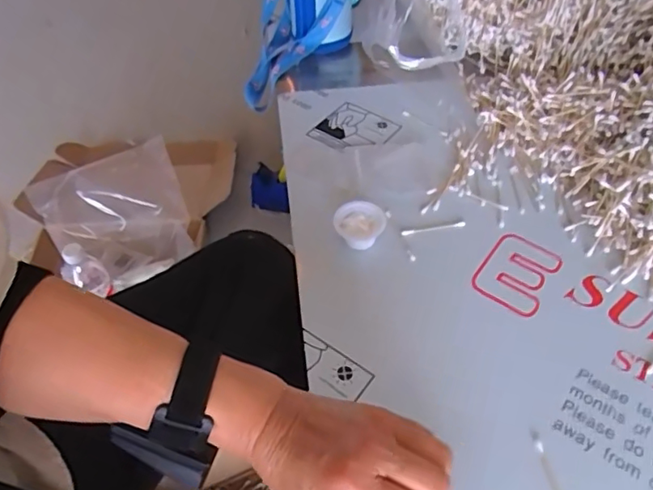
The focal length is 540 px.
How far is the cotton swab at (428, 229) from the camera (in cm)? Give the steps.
Opposite edges: (400, 234), (466, 223)
True size ≈ 7.4 cm
Size in the image = √((466 − 400)² + (234 − 223)²) = 67 px
Depth = focal length × true size / size in the image = 540 × 7.4 / 67 = 59.6 cm
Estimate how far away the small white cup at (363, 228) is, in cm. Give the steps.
Opposite edges: (332, 223), (387, 223)
True size ≈ 5.9 cm
Size in the image = 387 − 332 = 55 px
Depth = focal length × true size / size in the image = 540 × 5.9 / 55 = 57.9 cm
